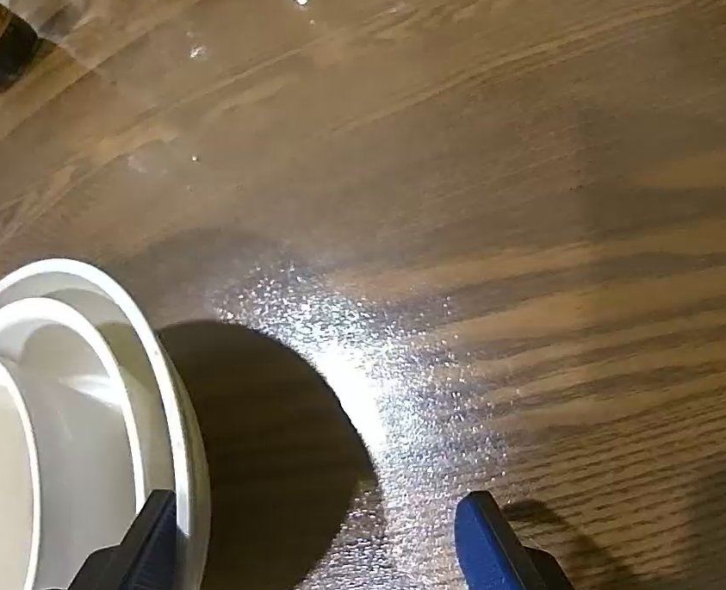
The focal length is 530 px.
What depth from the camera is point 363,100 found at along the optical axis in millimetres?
194

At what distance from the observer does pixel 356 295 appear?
0.550ft

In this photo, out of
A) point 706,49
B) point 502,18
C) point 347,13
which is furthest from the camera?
point 347,13

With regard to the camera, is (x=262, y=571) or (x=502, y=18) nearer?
(x=262, y=571)

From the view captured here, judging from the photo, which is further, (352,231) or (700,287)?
(352,231)

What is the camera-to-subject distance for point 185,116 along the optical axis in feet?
0.746

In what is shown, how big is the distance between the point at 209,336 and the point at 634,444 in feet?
0.464

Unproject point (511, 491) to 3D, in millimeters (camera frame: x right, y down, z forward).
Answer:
(41, 52, 132)

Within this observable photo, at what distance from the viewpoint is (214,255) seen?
0.632ft

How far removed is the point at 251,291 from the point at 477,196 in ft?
0.271

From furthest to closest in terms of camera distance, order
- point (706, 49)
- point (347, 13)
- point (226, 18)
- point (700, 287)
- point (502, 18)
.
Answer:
point (226, 18)
point (347, 13)
point (502, 18)
point (706, 49)
point (700, 287)

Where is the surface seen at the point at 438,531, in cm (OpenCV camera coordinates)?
(2.2, 6.4, 13.5)

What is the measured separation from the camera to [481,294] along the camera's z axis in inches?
6.05

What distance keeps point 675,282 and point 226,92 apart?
194mm

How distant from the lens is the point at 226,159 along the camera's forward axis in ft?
0.681

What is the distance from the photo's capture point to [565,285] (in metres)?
0.146

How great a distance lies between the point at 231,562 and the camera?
5.94 inches

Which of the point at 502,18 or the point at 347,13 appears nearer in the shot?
the point at 502,18

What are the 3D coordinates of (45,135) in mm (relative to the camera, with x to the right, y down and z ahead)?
(-193, -105, 277)

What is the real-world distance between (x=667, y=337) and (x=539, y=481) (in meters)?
0.054

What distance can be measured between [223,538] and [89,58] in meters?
0.304

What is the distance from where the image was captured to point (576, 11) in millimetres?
177

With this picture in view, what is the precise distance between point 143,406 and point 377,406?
0.067 metres
